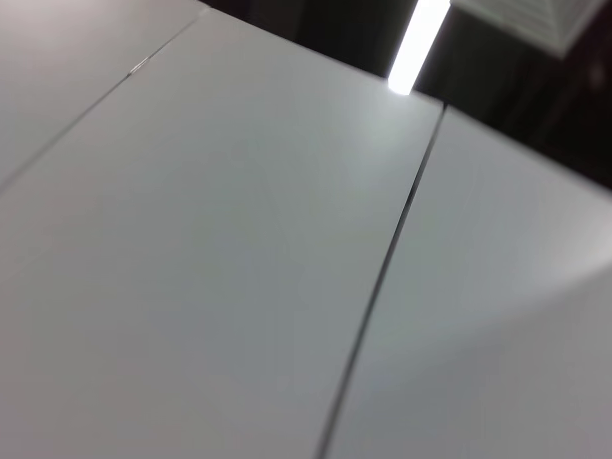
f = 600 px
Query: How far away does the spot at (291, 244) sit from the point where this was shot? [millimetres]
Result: 662
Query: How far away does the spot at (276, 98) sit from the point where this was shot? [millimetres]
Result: 827
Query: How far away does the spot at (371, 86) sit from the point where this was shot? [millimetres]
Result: 901
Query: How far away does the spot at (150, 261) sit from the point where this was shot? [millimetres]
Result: 611
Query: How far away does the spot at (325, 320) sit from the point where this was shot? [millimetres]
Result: 608
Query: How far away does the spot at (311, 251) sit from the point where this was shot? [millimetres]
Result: 661
